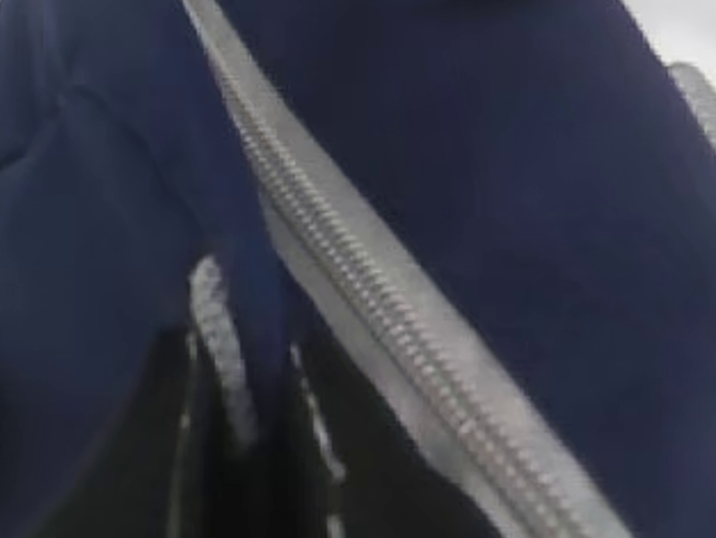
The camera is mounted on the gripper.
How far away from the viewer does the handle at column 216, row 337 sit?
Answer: 110 mm
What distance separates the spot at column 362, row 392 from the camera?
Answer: 104 mm
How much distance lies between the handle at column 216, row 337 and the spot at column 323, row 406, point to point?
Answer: 15 mm
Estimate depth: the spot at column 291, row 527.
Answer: 103 mm
